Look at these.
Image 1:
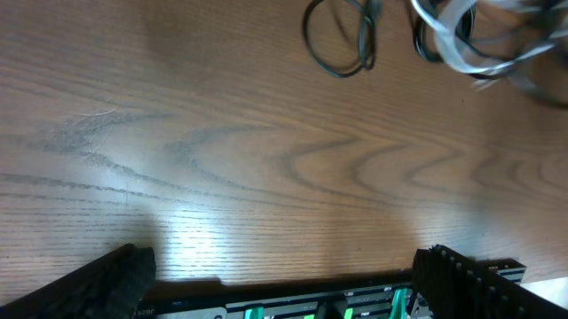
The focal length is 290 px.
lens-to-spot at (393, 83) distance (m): 0.356
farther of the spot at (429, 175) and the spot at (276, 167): spot at (429, 175)
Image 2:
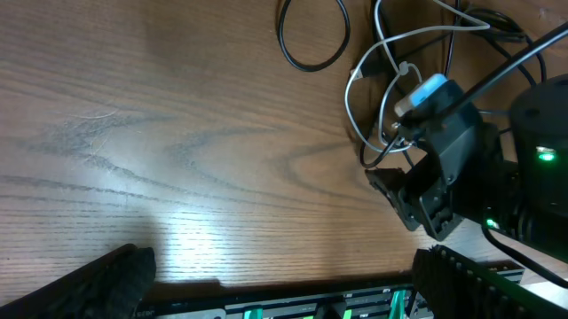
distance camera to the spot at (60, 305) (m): 0.062
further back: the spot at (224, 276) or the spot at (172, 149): spot at (224, 276)
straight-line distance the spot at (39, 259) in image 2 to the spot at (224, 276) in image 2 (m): 0.181
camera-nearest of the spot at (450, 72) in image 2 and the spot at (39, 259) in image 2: spot at (39, 259) in image 2
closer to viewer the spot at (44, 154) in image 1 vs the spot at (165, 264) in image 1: spot at (44, 154) in image 1
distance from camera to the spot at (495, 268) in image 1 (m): 0.540
